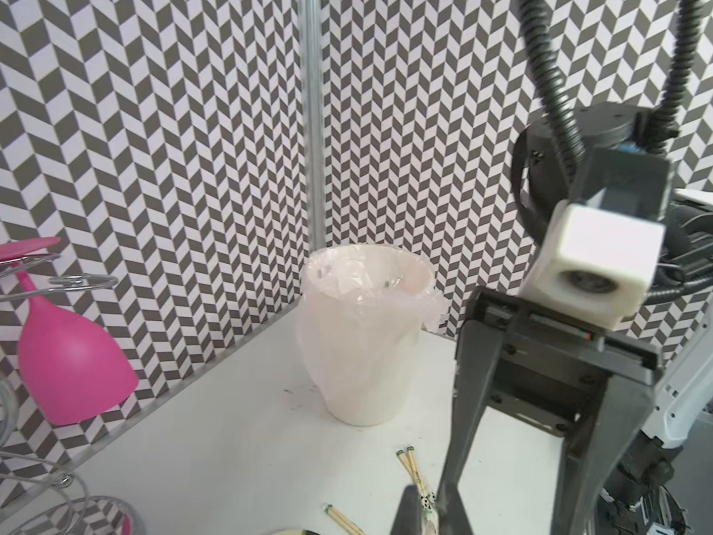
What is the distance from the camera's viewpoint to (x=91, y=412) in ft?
1.34

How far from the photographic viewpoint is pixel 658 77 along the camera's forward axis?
484 mm

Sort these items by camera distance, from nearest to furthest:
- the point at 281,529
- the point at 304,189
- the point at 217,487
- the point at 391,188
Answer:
the point at 281,529 < the point at 217,487 < the point at 391,188 < the point at 304,189

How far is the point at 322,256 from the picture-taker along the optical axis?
564 mm

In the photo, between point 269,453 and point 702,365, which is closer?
point 702,365

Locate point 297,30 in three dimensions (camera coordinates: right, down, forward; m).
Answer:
(-0.101, -0.416, 0.713)

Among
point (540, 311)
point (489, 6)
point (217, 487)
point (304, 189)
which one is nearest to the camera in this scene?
point (540, 311)

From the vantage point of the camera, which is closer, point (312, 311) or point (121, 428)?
point (312, 311)

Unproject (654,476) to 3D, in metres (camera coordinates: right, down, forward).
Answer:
(0.395, 0.259, 0.370)

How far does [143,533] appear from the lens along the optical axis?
44.4cm

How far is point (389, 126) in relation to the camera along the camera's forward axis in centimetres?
73.6

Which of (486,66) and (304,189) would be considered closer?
(486,66)

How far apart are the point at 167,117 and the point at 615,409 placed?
2.023ft

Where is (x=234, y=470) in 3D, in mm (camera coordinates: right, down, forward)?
(-177, 284, 514)

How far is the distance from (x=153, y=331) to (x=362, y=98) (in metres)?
0.56

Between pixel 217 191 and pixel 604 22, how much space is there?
0.67 m

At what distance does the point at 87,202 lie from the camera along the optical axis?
493mm

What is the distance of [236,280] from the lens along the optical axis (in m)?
0.73

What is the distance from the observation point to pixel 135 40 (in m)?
0.50

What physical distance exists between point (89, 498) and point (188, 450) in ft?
0.37

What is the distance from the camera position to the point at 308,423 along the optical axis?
58.2 centimetres

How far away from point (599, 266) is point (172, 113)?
1.969 ft

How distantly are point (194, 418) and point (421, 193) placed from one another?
59.0 cm
